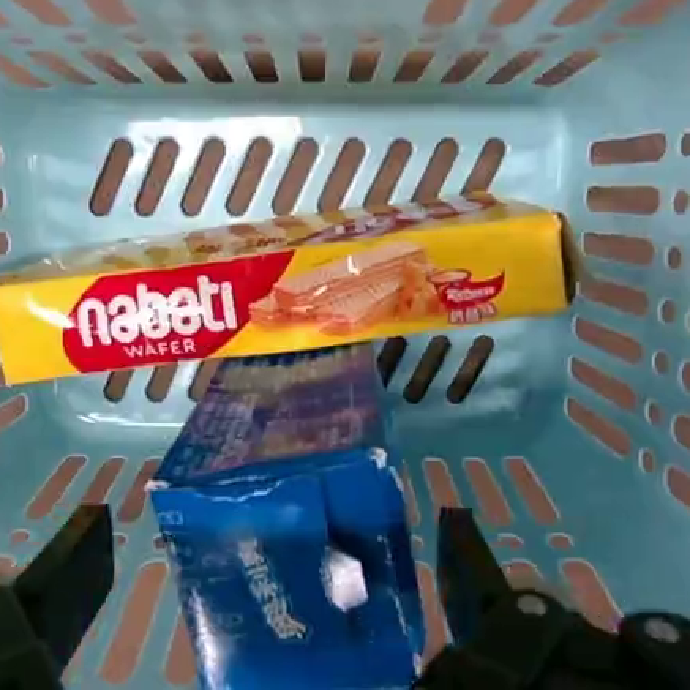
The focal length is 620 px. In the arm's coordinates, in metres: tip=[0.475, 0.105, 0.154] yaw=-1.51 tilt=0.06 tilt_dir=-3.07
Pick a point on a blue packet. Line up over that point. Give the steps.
Blue packet: at (292, 583)
Spot straight below the gripper: (278, 521)
Gap right in the picture ≈ 0.005 m
Gap up in the picture ≈ -0.003 m
Picture right, in the arm's axes = (cos(yaw), sin(yaw)) = (cos(-1.51), sin(-1.51)) = (0.061, -0.998)
Picture up, in the arm's axes = (-sin(yaw), cos(yaw)) = (0.998, 0.061)
Move = gap right × picture right + gap up × picture up = 0.005 × (0.061, -0.998) + (-0.003) × (0.998, 0.061) = (-0.003, -0.005) m
Goal = tip + move = (0.475, 0.105) + (-0.003, -0.005) = (0.472, 0.100) m
Length of the move = √((-0.003)² + (-0.005)²) = 0.006 m
Lined up to begin with (within 0.02 m)? 0.006 < 0.02, so yes
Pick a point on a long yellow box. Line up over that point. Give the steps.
Long yellow box: at (277, 297)
Spot straight below the gripper: (278, 521)
Gap right in the picture ≈ -0.004 m
Gap up in the picture ≈ 0.049 m
Picture right, in the arm's axes = (cos(yaw), sin(yaw)) = (cos(-1.51), sin(-1.51)) = (0.061, -0.998)
Picture up, in the arm's axes = (-sin(yaw), cos(yaw)) = (0.998, 0.061)
Move = gap right × picture right + gap up × picture up = -0.004 × (0.061, -0.998) + 0.049 × (0.998, 0.061) = (0.049, 0.007) m
Goal = tip + move = (0.475, 0.105) + (0.049, 0.007) = (0.524, 0.112) m
Length of the move = √(0.049² + 0.007²) = 0.049 m
Lined up to begin with (within 0.02 m)? 0.049 ≥ 0.02, so no
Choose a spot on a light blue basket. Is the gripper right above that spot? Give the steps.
Light blue basket: at (687, 172)
Spot straight below the gripper: (278, 521)
Gap right in the picture ≈ 0.134 m
Gap up in the picture ≈ 0.090 m
Picture right, in the arm's axes = (cos(yaw), sin(yaw)) = (cos(-1.51), sin(-1.51)) = (0.061, -0.998)
Picture up, in the arm's axes = (-sin(yaw), cos(yaw)) = (0.998, 0.061)
Move = gap right × picture right + gap up × picture up = 0.134 × (0.061, -0.998) + 0.090 × (0.998, 0.061) = (0.098, -0.128) m
Goal = tip + move = (0.475, 0.105) + (0.098, -0.128) = (0.573, -0.023) m
Length of the move = √(0.098² + (-0.128)²) = 0.161 m
Lined up (within 0.02 m)? 0.161 ≥ 0.02, so no
